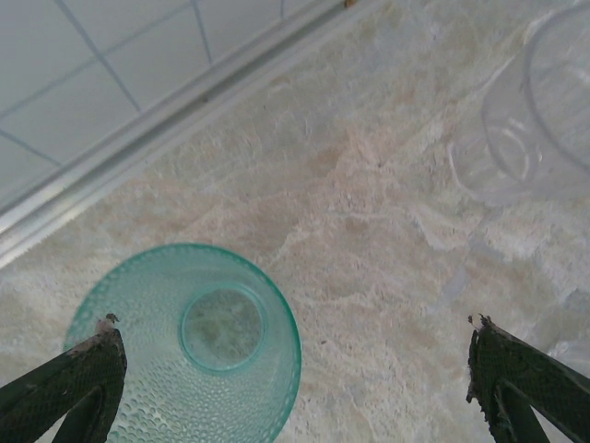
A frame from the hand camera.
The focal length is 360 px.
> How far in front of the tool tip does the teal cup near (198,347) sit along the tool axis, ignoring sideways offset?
8.3 cm
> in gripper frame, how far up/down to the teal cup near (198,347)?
8.7 cm down
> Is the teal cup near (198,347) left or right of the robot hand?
Left
